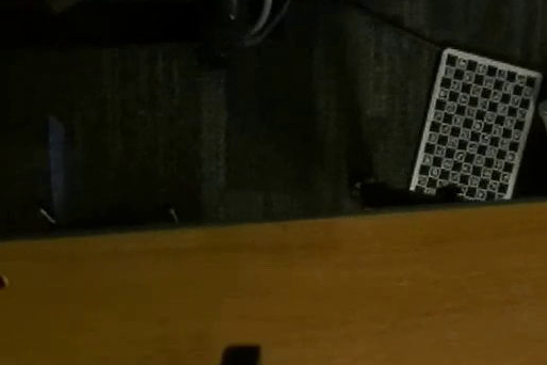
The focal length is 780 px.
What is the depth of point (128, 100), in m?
1.289
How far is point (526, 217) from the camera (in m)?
0.538
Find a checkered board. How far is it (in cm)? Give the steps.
Position in the image: (486, 92)
Opposite edges: (427, 118), (524, 143)
Size in pixels = √((524 - 427)² + (143 - 118)²) = 100 px
True size ≈ 19.4 cm
Distance = focal length × true size / size in pixels = 780 × 19.4 / 100 = 151.3 cm
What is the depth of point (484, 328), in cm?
54.7
